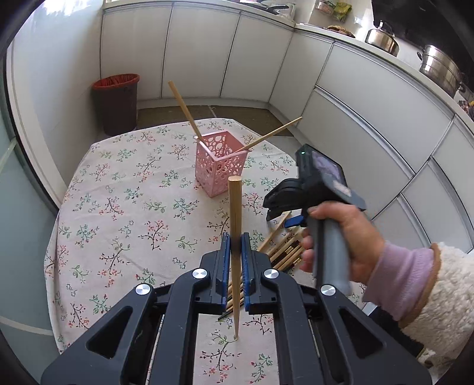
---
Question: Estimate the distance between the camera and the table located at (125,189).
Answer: 322 mm.

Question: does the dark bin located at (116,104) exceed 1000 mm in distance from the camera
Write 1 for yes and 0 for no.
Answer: 0

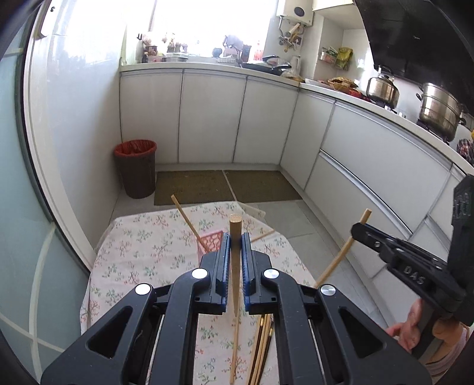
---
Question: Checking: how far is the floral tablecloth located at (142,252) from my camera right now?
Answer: 454 mm.

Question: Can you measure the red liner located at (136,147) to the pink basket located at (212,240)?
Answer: 897 mm.

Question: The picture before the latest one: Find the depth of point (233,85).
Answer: 1111 mm.

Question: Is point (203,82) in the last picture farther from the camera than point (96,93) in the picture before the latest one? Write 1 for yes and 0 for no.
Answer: 1

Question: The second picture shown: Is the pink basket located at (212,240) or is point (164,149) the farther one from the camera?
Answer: Point (164,149).

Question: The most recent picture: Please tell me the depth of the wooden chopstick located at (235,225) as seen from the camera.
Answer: 115 mm.

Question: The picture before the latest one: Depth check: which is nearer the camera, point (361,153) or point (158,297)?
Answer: Point (158,297).

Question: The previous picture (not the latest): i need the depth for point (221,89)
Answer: 1112 mm.

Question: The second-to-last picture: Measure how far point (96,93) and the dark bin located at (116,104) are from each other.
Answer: 140 mm.

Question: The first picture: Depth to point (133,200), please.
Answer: 312 mm.

